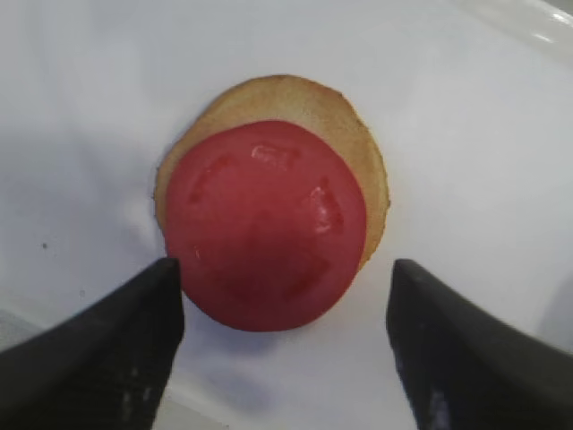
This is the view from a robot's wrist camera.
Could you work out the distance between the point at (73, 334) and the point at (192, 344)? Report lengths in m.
0.135 m
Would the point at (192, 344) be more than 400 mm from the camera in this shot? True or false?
false
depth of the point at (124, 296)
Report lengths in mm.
94 mm
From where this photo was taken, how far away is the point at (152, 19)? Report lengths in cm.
18.5 cm
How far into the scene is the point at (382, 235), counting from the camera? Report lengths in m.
0.182 m
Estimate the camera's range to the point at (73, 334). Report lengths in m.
0.077 m
